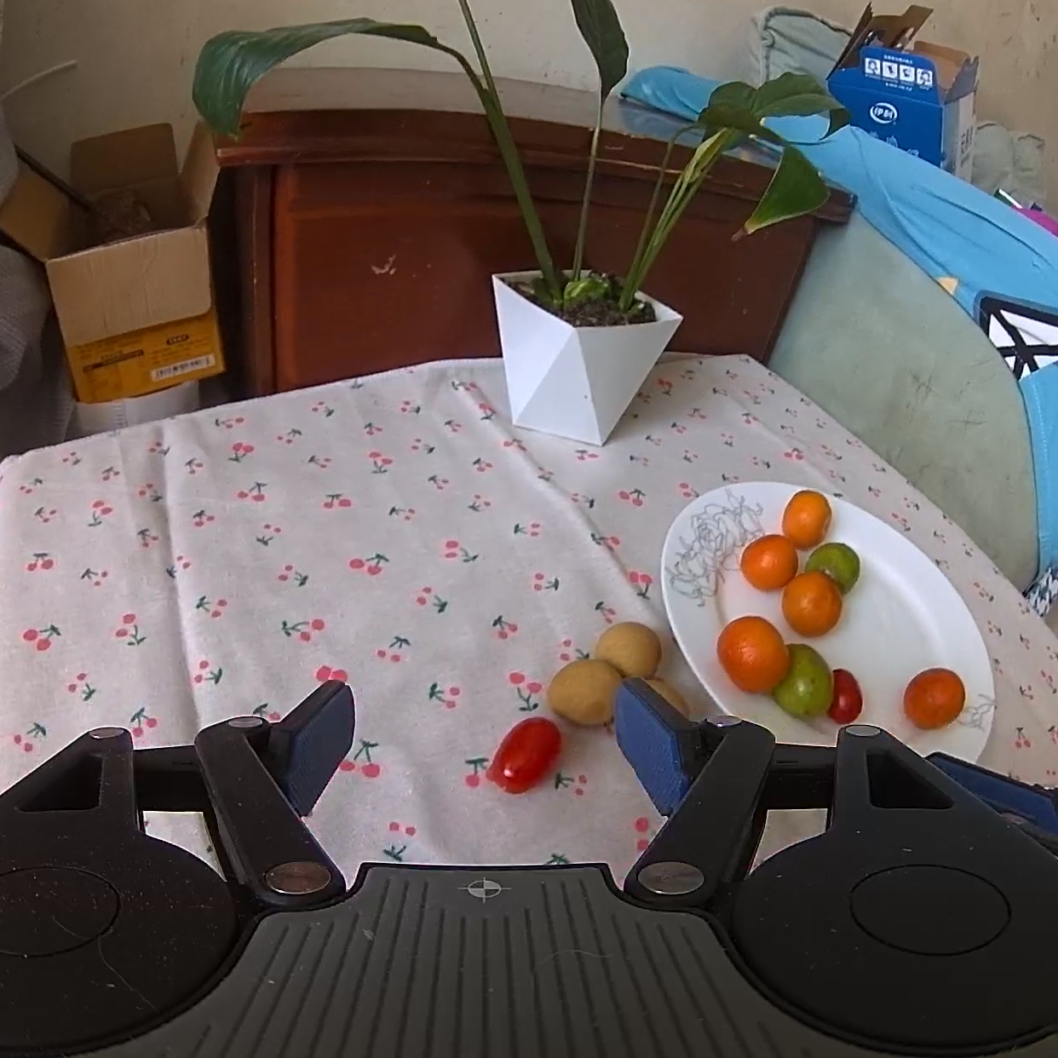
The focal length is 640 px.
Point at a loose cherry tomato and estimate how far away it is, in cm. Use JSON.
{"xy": [525, 753], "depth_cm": 21.0}
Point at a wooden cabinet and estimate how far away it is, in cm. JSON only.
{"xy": [398, 232], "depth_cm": 32.9}
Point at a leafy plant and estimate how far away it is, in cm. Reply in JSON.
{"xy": [582, 359], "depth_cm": 32.7}
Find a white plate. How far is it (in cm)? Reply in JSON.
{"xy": [903, 566], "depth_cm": 32.2}
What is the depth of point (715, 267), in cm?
44.3
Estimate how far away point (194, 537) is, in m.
0.277
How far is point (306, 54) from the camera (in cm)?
52.2
